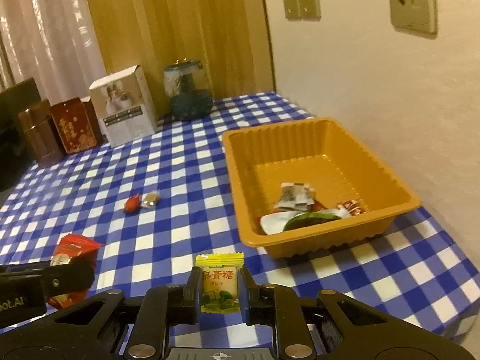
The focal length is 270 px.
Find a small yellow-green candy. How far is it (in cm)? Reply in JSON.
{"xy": [219, 284], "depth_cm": 13.6}
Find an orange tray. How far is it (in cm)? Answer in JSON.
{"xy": [374, 163], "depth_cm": 31.9}
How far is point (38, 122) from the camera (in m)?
0.610
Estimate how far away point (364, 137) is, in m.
0.431
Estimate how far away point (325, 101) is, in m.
0.530
